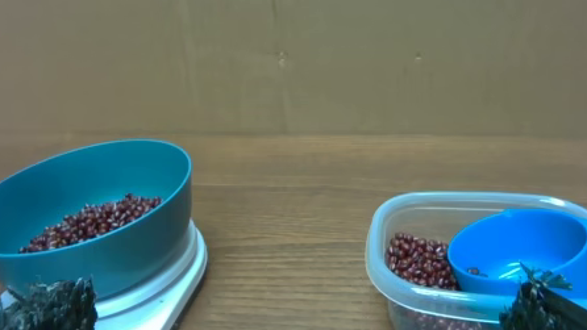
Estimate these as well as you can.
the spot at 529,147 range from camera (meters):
0.545
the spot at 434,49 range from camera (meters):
0.552
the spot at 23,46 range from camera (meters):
0.698
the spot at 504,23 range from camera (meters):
0.518
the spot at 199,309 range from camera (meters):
0.352
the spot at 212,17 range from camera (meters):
0.604
